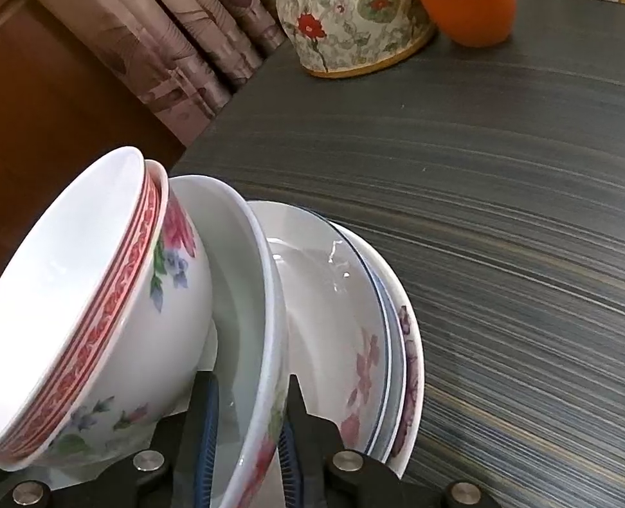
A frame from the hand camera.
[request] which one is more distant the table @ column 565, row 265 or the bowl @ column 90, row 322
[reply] The table
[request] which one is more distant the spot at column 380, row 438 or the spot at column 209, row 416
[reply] The spot at column 380, row 438
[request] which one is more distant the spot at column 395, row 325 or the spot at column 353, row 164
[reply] The spot at column 353, row 164
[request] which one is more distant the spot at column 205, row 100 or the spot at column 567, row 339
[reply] The spot at column 205, row 100
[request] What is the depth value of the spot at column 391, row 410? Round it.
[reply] Roughly 0.12 meters
